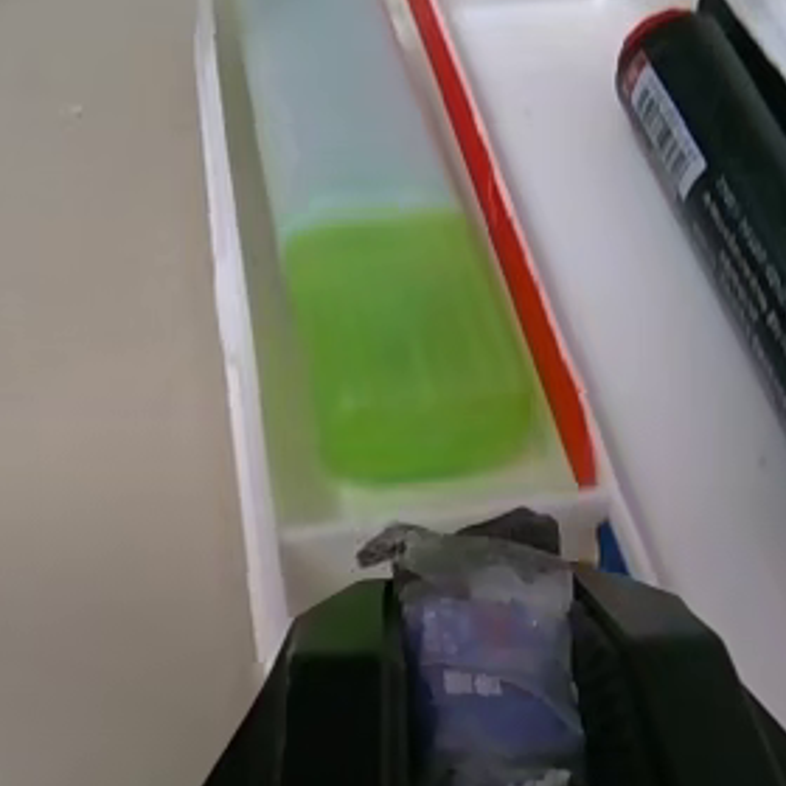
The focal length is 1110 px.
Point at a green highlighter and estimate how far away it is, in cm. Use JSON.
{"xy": [419, 371], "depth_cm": 14.1}
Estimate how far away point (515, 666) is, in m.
0.08
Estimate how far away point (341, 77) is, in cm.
17.8
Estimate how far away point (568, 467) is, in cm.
14.1
